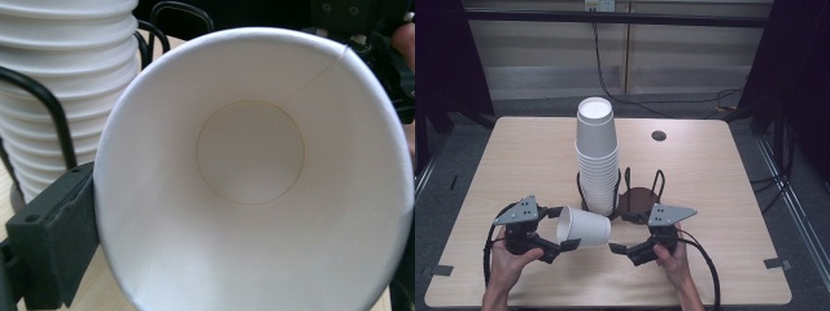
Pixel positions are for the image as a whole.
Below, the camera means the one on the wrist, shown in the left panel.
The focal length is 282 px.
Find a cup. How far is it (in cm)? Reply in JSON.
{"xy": [249, 169], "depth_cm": 10.7}
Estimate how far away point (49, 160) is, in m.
0.164
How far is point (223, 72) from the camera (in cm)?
7.6
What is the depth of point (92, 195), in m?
0.075
